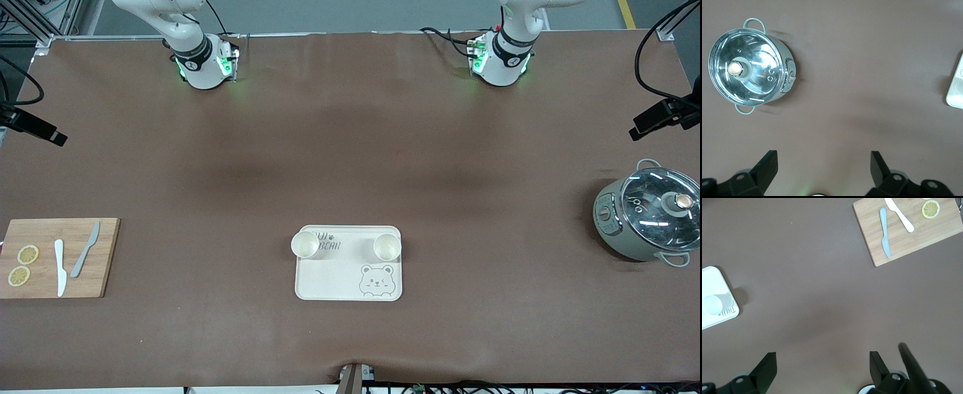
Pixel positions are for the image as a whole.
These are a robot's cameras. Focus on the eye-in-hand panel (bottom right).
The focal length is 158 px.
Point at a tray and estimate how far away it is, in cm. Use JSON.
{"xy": [710, 277], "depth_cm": 62.4}
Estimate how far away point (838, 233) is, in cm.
58.0
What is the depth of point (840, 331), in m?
0.656
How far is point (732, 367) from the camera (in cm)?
70.8
